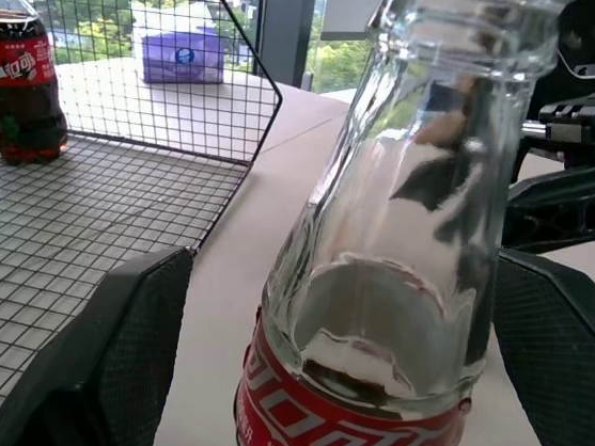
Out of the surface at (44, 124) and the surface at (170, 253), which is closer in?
The surface at (170, 253).
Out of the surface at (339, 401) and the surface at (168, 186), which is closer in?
The surface at (339, 401).
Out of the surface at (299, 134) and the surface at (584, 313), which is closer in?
The surface at (584, 313).
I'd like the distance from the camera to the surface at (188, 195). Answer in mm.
338 millimetres.
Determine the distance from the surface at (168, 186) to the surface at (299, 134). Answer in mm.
181 millimetres.
